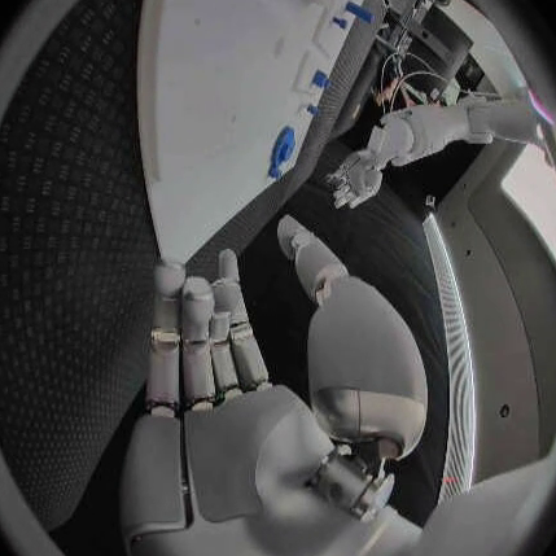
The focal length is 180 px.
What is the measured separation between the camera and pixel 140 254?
13.3 cm

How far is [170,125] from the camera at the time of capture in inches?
3.26

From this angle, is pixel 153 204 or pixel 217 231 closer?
pixel 153 204

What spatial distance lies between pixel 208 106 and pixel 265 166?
188 millimetres

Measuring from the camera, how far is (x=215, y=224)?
0.24 m

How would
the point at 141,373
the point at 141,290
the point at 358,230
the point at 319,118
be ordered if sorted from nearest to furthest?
1. the point at 141,290
2. the point at 141,373
3. the point at 319,118
4. the point at 358,230

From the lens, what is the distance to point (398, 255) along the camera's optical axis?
1390 mm

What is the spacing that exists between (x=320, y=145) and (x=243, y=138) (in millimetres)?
537

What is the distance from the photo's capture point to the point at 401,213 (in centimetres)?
178.6

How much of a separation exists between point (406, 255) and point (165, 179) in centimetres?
189.3

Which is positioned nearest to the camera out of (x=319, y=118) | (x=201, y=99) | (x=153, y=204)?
(x=201, y=99)

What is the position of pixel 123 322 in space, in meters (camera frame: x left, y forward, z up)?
(0.166, 0.140, -0.037)

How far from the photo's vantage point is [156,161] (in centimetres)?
9.1

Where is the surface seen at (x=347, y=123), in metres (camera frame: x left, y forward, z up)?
(-0.560, 1.128, 0.985)

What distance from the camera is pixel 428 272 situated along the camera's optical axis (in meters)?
1.43

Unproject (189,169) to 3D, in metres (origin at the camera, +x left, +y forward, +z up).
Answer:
(0.077, 0.131, 0.078)

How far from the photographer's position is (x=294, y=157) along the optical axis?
401mm

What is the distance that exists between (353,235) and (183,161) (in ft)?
4.59

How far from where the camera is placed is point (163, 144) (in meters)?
0.09

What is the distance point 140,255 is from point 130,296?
3.8 cm

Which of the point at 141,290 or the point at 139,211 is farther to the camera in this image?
the point at 141,290

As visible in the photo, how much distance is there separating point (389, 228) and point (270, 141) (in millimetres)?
1794
